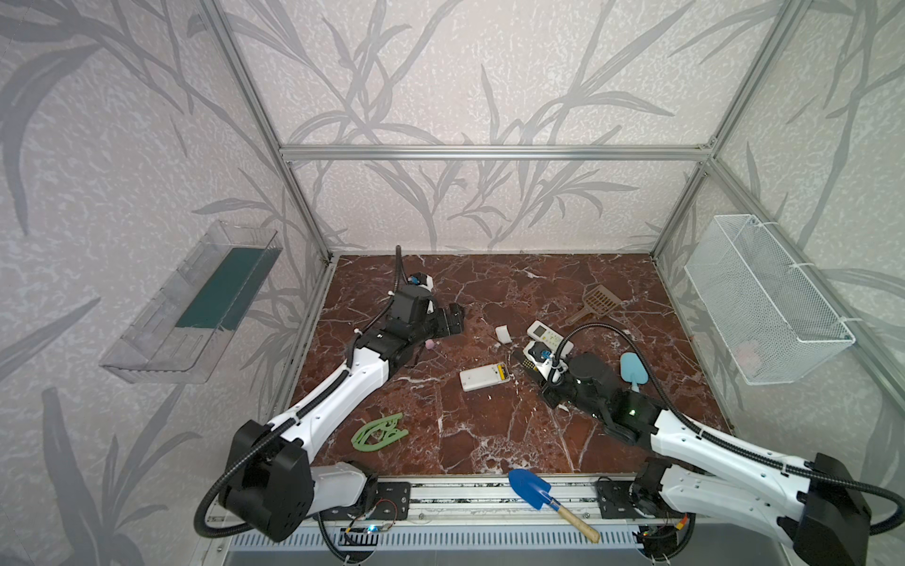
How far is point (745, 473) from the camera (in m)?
0.46
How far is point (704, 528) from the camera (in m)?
0.73
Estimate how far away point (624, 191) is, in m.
1.11
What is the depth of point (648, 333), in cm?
104.3
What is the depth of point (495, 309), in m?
1.10
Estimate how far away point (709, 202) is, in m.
1.02
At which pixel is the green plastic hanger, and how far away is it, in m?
(379, 433), 0.853 m
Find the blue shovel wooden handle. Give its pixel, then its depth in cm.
(532, 489), 76.8 cm
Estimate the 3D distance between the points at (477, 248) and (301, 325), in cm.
64.4
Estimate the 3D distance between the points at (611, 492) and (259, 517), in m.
0.68
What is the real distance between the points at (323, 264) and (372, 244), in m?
0.20
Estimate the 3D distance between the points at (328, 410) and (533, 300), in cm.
77.0
